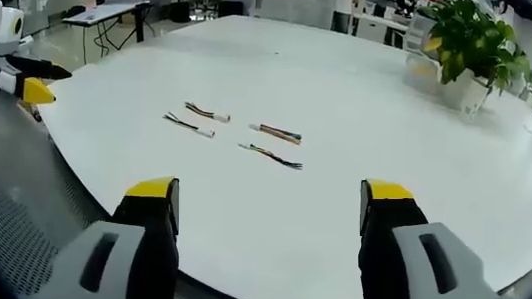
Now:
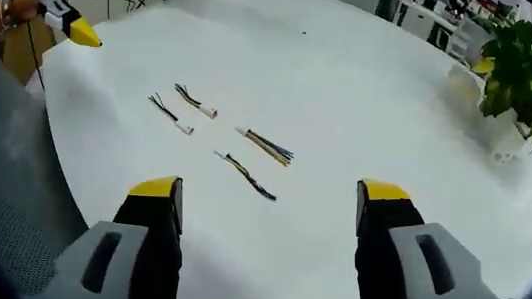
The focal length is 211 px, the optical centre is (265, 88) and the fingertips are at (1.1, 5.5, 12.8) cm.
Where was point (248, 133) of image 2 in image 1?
[261, 127]
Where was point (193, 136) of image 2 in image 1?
[215, 138]
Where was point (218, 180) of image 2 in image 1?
[249, 164]
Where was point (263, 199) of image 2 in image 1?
[291, 169]
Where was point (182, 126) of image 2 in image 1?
[204, 132]
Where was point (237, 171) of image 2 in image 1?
[262, 155]
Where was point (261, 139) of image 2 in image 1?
[274, 129]
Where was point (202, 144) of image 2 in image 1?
[225, 142]
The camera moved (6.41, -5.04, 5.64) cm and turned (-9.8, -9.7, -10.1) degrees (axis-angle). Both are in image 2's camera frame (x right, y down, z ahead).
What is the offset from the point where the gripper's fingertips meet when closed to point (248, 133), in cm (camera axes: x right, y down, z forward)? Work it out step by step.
Match in image 1: (261, 127)
Lens distortion: small
Corrected for the turn = (261, 127) rotated by (9.8, 9.7, 10.1) degrees = (293, 93)
Parallax in x = 293 - 248 = 45 px
Pixels from centre = 293 - 265 = 28 px
Depth = (focal length · move right - pixels from centre · move ahead) / parallax = (211 · 6.41 - 28 · 5.64) / 45 = (1352.51 - 157.92) / 45 = 1194.59 / 45 = 26.5 cm
Right of the camera = (x - centre x) · depth / focal length = (248 - 265) · 26.5 / 211 = -2.1 cm
Down from the camera = (y - centre y) · depth / focal length = (133 - 88) · 26.5 / 211 = 5.7 cm
Offset = (right, down, depth) - fingertips = (-2.1, 5.7, 26.5) - (1.1, 5.5, 12.8) = (-3.2, 0.2, 13.7) cm
If I closed now, would that point be between the fingertips? no
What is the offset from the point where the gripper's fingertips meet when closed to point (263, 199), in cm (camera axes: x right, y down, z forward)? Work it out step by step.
Match in image 1: (291, 169)
Lens distortion: too large to triangulate
Estimated depth ≈ 20.3 cm
Right of the camera ≈ -0.2 cm
Down from the camera ≈ 11.8 cm
Offset = (right, down, depth) - fingertips = (-0.2, 11.8, 20.3) - (1.1, 5.5, 12.8) = (-1.3, 6.3, 7.5) cm
If I closed now, would that point be between the fingertips? no
